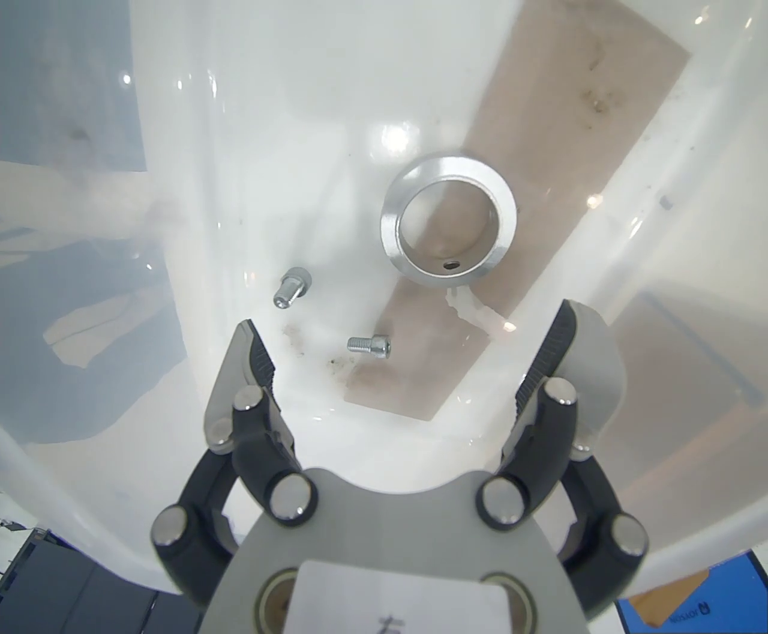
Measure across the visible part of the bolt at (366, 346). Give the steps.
Actual size ≈ 2.3 cm
Edges: (347, 346), (390, 346)
Size in the image = 390 − 347 = 43 px
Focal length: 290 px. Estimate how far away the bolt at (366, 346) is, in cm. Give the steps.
Depth = focal length × actual size ÷ size in the image = 290 × 2.3 ÷ 43 = 15.5 cm
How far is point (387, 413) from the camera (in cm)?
19.7
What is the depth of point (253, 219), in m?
0.116
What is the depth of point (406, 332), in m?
0.154
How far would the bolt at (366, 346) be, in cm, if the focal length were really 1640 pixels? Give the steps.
Depth = focal length × actual size ÷ size in the image = 1640 × 2.3 ÷ 43 = 87.7 cm
